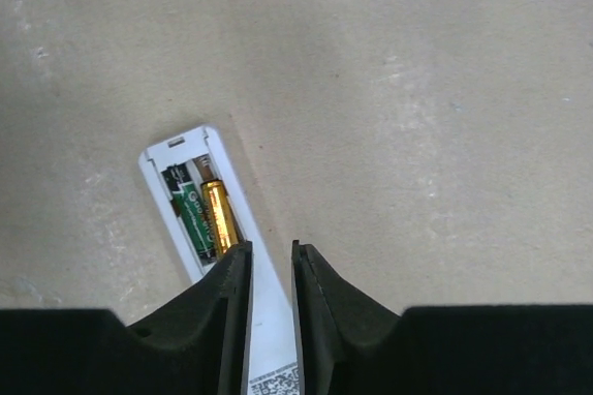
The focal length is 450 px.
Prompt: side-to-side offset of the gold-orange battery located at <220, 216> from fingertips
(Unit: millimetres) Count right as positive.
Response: -23

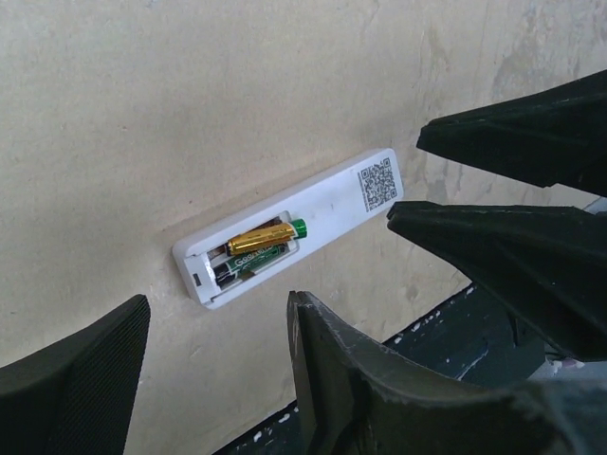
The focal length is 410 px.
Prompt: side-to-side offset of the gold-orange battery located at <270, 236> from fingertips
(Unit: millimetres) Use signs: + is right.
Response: 21

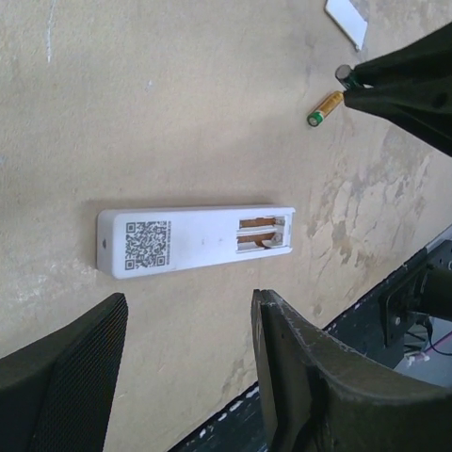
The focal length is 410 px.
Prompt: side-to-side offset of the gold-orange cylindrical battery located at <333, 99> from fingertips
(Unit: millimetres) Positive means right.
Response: 108

